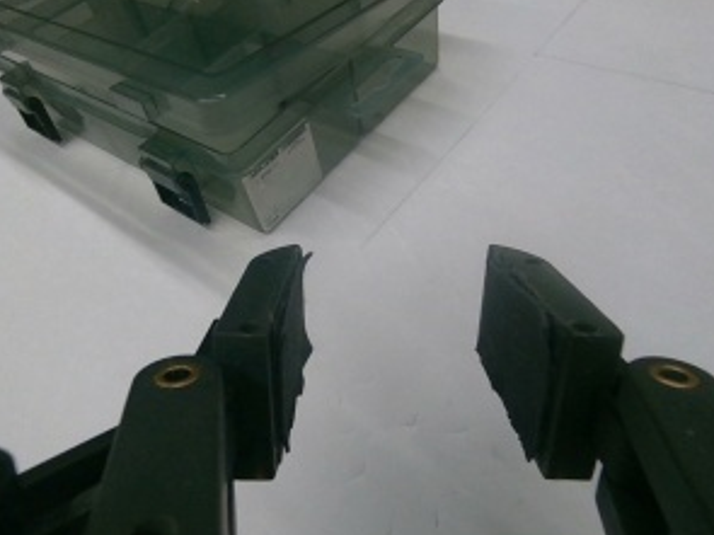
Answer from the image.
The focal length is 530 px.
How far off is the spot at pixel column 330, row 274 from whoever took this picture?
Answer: 18.8 cm
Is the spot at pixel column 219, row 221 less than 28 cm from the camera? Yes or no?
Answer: yes
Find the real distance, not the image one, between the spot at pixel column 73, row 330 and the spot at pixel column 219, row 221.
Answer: 6.8 cm
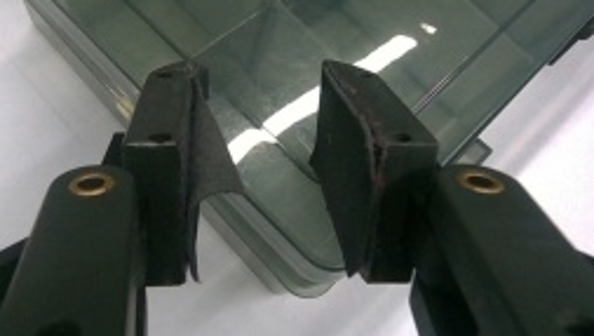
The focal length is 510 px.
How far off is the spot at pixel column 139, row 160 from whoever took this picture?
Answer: 7.7 cm
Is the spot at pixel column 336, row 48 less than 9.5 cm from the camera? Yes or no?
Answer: no
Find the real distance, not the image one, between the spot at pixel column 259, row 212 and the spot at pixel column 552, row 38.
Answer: 10.9 cm
